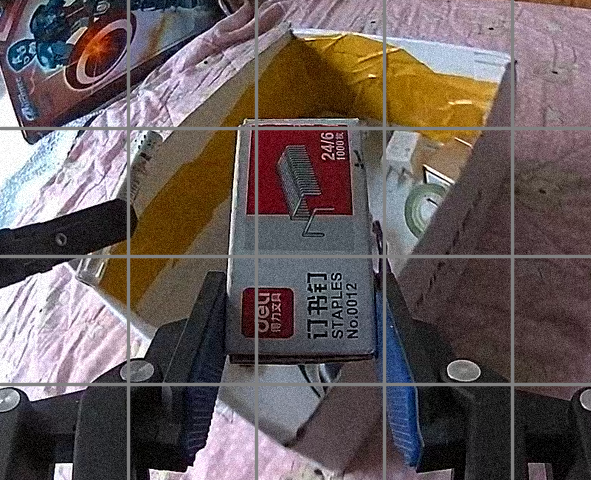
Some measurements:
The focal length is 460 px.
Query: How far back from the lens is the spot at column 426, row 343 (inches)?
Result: 3.7 in
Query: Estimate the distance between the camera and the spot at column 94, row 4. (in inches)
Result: 27.0 in
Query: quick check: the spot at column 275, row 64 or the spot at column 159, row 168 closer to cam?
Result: The spot at column 159, row 168
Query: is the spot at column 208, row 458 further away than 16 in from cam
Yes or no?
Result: No
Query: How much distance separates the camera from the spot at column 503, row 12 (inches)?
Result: 20.9 in
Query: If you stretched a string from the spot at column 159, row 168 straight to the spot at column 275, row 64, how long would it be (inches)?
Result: 6.1 in
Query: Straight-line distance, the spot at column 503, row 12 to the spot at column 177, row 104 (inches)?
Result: 19.4 in
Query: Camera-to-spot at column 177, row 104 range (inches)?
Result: 24.9 in
